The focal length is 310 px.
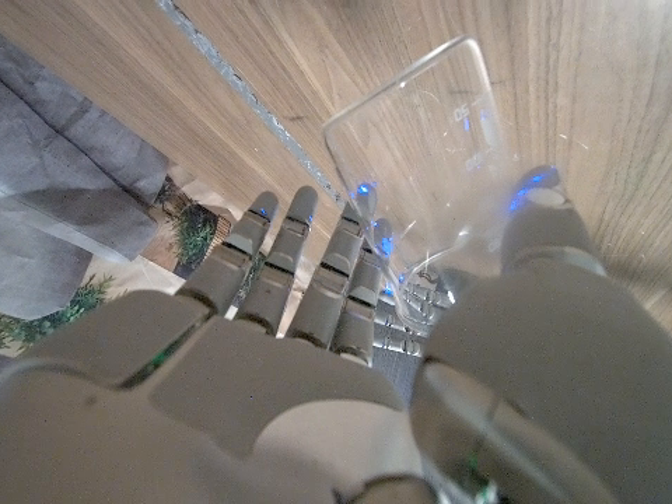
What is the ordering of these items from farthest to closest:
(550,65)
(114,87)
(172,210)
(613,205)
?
1. (172,210)
2. (114,87)
3. (613,205)
4. (550,65)

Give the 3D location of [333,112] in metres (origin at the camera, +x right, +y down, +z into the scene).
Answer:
(-0.002, -0.112, 0.275)

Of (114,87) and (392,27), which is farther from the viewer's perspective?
(114,87)

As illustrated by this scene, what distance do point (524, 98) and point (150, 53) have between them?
1.004 ft

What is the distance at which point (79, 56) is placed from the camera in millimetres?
319

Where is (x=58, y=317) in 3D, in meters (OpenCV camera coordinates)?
(-0.341, 0.074, 0.368)

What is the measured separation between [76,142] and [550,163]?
0.53m

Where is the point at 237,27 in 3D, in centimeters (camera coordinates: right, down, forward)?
(-7.1, -14.8, 22.6)

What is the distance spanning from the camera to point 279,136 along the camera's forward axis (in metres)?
0.33

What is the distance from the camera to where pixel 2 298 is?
33.6 cm

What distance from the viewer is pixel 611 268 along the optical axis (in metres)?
0.36

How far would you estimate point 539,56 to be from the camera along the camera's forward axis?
0.18 m

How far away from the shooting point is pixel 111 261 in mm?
413

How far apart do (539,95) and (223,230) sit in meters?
0.50

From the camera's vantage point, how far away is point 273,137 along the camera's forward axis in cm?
33.9

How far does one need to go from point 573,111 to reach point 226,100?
28.2 cm

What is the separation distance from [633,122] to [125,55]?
404mm

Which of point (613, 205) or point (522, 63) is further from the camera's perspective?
point (613, 205)

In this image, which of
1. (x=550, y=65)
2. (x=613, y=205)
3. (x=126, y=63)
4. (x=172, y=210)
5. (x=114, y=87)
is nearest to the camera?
(x=550, y=65)

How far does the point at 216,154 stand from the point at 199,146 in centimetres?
2.3

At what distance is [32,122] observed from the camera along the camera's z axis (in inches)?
14.14

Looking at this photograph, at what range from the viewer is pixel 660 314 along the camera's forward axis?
1.374 ft

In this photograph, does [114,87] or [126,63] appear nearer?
[126,63]
